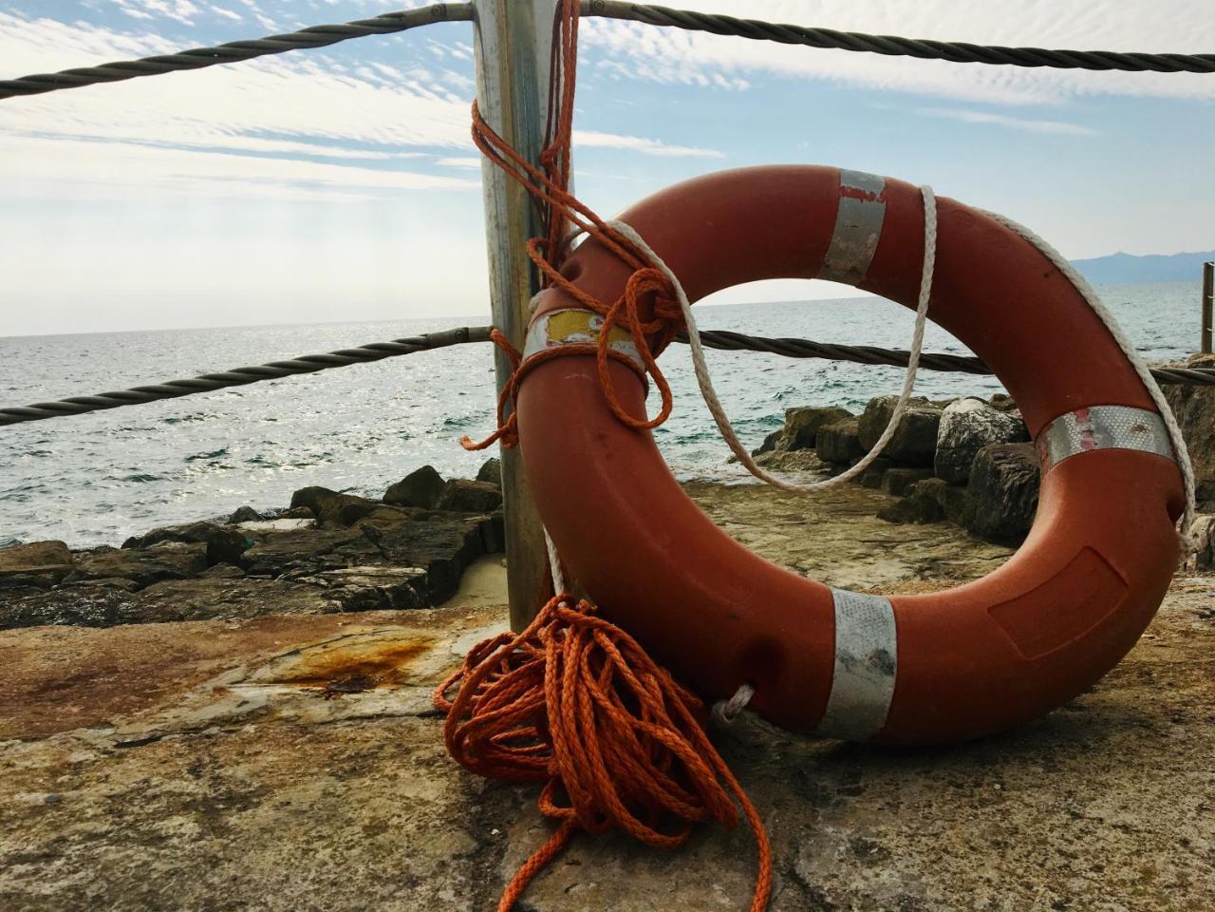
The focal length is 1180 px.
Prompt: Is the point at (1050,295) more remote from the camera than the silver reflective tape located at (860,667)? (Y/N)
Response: Y

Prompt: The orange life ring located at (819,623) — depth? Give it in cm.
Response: 117.3 centimetres

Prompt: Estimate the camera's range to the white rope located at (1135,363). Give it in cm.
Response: 132.1 centimetres

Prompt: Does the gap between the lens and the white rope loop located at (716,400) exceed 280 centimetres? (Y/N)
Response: N

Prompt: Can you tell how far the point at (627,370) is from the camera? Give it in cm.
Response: 128.0 centimetres

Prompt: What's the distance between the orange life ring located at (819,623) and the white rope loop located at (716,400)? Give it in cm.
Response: 28.4 centimetres

